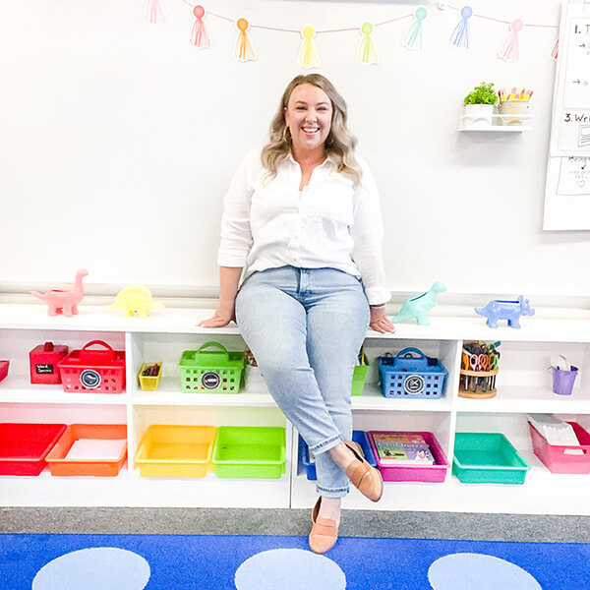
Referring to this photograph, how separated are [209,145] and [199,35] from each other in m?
0.36

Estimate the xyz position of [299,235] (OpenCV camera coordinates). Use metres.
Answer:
(0.01, -0.18, 1.96)

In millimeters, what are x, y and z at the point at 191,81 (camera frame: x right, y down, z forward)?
(-353, -728, 2168)

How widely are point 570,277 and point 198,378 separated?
140 cm

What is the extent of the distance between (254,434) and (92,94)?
1.33 meters

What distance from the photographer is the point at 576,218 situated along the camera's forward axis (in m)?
2.28

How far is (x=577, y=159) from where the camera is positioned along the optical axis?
223 cm

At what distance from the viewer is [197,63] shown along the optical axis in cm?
216

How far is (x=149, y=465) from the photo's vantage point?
2.08 metres

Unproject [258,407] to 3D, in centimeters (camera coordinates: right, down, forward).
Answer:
(-14, 42, 236)

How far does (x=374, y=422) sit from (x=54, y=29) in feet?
5.84

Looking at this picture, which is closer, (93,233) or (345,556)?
(345,556)

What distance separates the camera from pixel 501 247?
2.32m

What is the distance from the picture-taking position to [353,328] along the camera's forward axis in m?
1.92

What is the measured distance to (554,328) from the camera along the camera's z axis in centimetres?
219

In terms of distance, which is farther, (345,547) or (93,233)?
(93,233)

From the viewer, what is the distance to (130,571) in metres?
1.76

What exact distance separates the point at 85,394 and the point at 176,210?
70 cm

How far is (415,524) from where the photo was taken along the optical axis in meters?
2.04

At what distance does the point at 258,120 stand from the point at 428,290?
2.80 feet

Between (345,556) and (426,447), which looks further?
(426,447)
